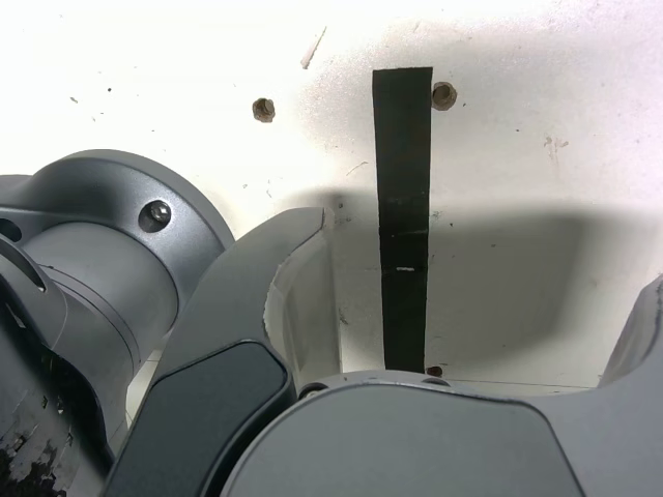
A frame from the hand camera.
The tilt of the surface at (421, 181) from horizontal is 0 deg.
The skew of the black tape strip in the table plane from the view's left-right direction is 84 deg.
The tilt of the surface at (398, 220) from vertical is 90 deg.
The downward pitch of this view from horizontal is 57 deg.
